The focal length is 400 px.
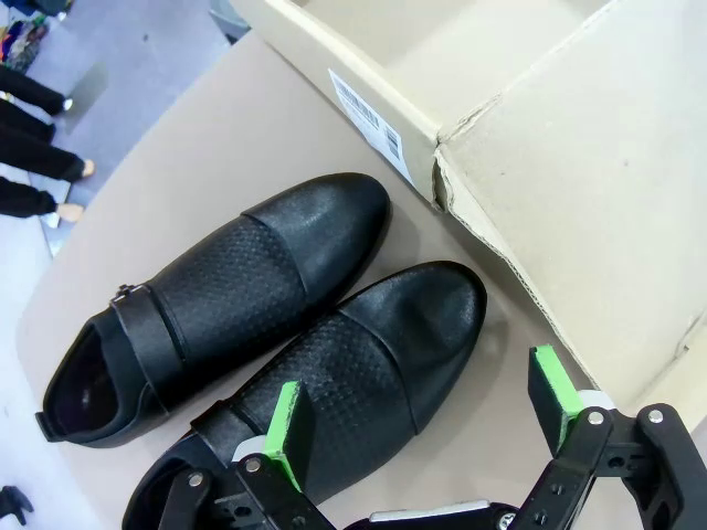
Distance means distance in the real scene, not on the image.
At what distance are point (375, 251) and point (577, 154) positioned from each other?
13.6 centimetres

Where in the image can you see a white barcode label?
(371, 115)

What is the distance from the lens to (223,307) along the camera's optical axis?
205mm

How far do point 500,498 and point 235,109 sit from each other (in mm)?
342

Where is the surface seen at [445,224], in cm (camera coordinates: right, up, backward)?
(5.5, 2.9, -24.5)

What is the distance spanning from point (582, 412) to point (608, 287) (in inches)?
3.77

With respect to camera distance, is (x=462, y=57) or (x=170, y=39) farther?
(x=170, y=39)

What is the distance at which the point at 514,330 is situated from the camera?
231 millimetres

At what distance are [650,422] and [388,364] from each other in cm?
14.2

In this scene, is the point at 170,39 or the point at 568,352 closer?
the point at 568,352

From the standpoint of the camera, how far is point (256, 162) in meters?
0.279

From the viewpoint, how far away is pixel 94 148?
1578 mm

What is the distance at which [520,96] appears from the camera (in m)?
0.119

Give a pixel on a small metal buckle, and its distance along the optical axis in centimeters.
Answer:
[119,295], 20.6 centimeters

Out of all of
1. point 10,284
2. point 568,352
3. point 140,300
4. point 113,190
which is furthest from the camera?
point 10,284

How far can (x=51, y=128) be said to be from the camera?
169.9 cm

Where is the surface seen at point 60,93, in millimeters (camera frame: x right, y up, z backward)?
(-1687, 1014, -1668)

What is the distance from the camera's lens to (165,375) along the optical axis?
0.619ft

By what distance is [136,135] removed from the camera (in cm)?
150.1
